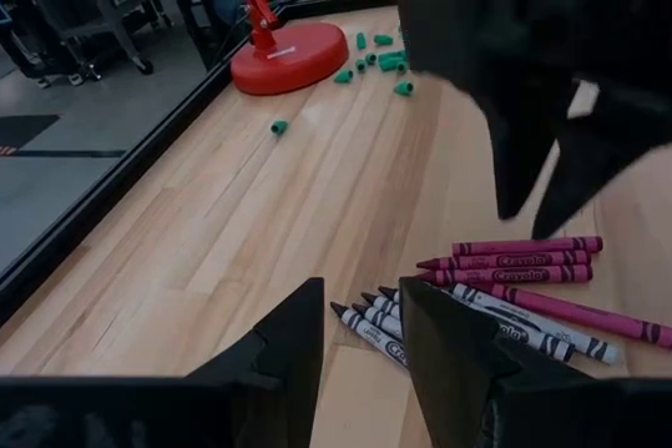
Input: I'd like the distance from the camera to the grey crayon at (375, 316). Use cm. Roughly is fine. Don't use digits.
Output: Twenty-two centimetres
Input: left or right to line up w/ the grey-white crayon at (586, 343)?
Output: Right
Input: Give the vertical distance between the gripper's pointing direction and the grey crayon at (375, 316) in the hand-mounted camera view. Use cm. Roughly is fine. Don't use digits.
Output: Down seven centimetres
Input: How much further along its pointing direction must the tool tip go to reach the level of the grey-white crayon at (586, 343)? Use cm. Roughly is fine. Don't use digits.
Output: Six centimetres
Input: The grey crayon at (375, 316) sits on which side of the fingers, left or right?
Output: Right
